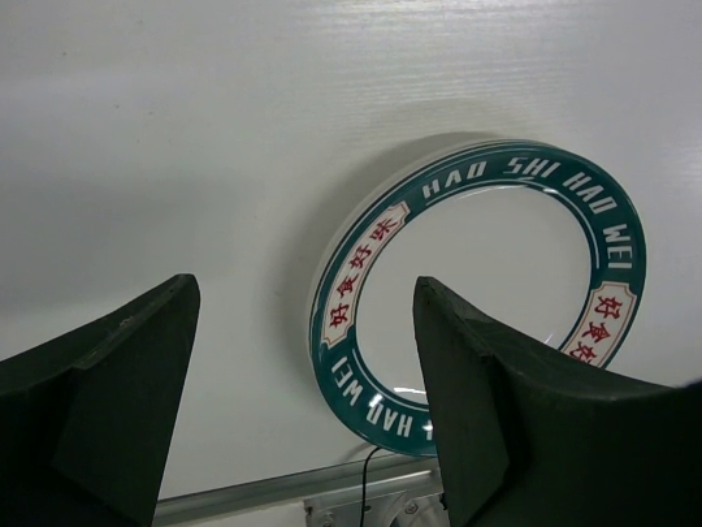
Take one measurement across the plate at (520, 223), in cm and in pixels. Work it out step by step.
Physical size ~ 18.4 cm
Edge pixels: (314, 366), (630, 203)
Size in pixels = sqrt((630 - 314)**2 + (366 - 203)**2) = 356 px
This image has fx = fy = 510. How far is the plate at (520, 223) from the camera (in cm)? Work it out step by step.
Depth = focal length * physical size / size in pixels = 510 * 18.4 / 356 = 26.4 cm
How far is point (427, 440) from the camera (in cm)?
30.1
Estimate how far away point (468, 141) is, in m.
0.27
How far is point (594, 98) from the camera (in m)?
0.27
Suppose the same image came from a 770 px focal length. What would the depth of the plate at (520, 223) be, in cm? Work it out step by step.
Depth = focal length * physical size / size in pixels = 770 * 18.4 / 356 = 39.8 cm
